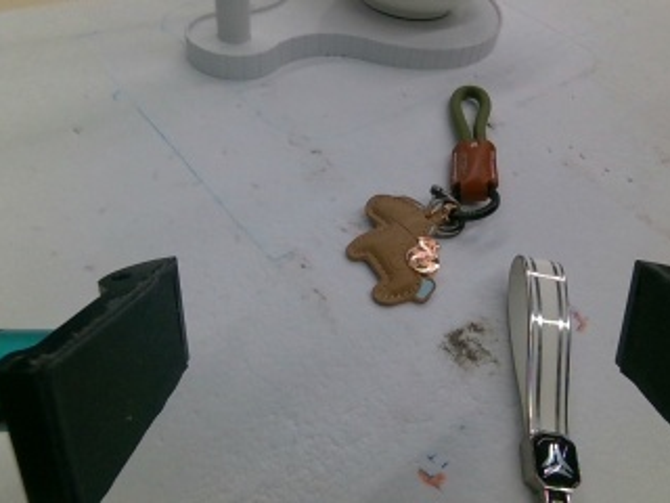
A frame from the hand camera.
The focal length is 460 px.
Operator: Depth difference? the spot at (457, 72) vs. the spot at (488, 416).
Robot: Depth difference is 0.151 metres.
Operator: What's the camera depth reading for the spot at (88, 34)?
Robot: About 0.291 metres.
Operator: How far from the camera would you say the spot at (279, 380) is?
Robot: 0.164 metres from the camera.
Operator: From this vantage point, how far off is the spot at (585, 401)?
Robot: The depth is 0.170 metres.
Operator: what depth is the spot at (555, 267) at
Robot: The depth is 0.181 metres.
Operator: Compute the depth of the spot at (455, 281) in camera coordinates.
Robot: The depth is 0.200 metres.
